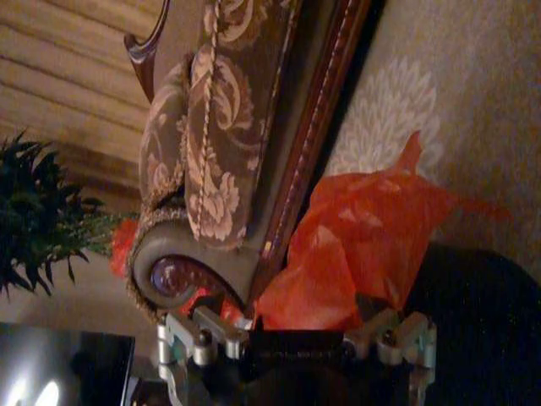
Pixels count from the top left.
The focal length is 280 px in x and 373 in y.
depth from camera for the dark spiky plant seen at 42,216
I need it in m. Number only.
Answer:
1.786
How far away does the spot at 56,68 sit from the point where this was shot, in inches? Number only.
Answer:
80.5
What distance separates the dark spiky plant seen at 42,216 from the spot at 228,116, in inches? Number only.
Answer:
70.1
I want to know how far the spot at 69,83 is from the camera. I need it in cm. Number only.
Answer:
208.9
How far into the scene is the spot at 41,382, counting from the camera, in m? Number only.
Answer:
1.855
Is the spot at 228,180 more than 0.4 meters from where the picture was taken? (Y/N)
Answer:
Y
